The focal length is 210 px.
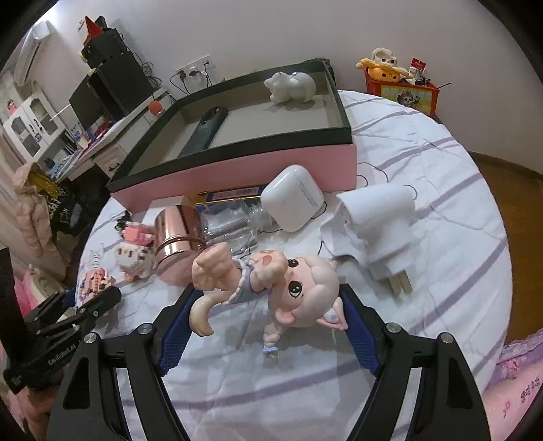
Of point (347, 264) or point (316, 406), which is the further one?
point (347, 264)

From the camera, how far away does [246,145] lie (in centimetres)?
14.3

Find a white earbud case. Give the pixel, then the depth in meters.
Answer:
(294, 200), 0.142 meters

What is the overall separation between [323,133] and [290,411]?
0.580 ft

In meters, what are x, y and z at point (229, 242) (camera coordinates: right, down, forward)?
(-0.031, 0.008, 0.169)

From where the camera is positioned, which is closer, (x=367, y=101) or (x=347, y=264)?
(x=347, y=264)

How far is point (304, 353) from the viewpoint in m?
0.108

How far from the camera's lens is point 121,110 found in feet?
2.514

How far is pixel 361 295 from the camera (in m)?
0.117

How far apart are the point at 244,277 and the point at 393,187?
0.313 feet

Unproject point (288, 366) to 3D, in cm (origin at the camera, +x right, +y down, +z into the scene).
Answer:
(1.3, 7.9, 10.5)

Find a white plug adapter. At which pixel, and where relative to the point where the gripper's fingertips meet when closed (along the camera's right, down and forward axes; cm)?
[384,217], offset (6.0, -4.4, -3.2)

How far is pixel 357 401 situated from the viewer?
0.267ft

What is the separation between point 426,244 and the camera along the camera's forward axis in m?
0.117

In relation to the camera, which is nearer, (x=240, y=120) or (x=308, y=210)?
(x=308, y=210)

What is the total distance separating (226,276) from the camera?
0.086m

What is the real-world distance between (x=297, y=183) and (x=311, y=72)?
24.8cm

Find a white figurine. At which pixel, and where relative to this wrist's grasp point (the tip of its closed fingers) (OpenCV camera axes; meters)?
(292, 87), offset (0.033, -0.237, 0.107)

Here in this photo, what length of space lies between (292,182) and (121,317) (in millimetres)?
201

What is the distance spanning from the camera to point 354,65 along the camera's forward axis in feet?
2.345
